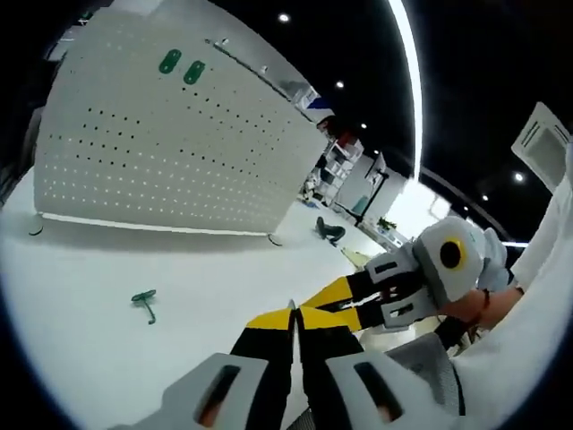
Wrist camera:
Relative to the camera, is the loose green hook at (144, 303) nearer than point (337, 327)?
nope

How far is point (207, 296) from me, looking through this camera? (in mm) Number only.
282

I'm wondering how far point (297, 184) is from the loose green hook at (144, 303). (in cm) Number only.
51.3

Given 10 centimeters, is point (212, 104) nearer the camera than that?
nope

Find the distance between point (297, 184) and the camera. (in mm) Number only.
587

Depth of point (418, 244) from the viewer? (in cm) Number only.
15.1

